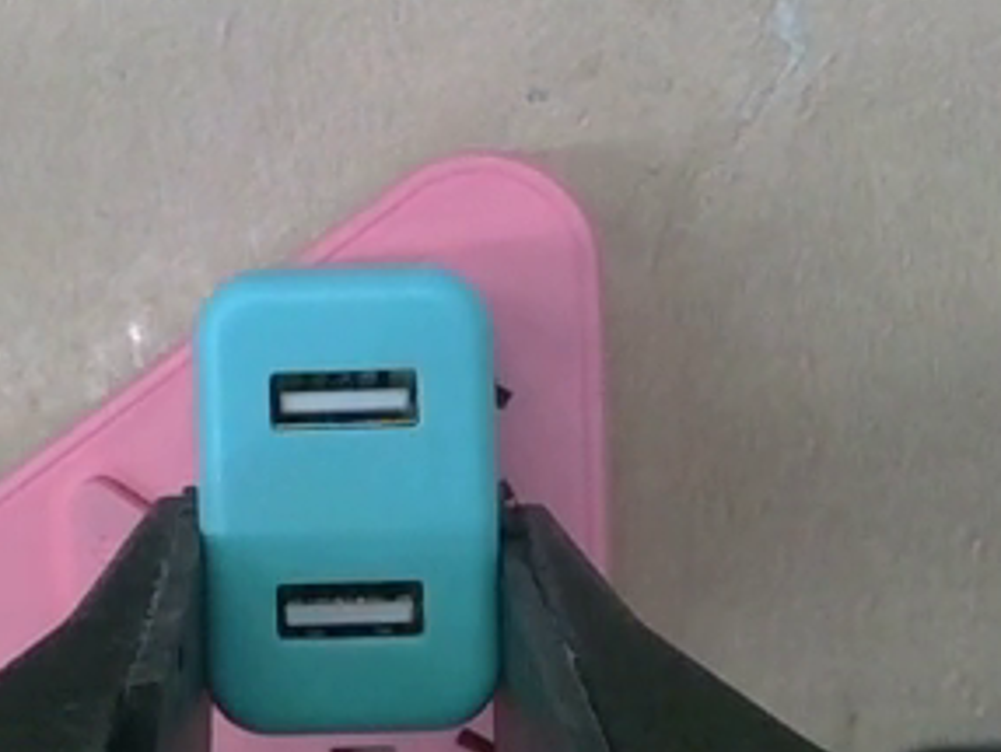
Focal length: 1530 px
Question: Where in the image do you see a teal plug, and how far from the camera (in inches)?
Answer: 344,480, 5.1 inches

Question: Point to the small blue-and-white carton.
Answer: No small blue-and-white carton in this image.

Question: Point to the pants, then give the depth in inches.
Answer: Not in frame.

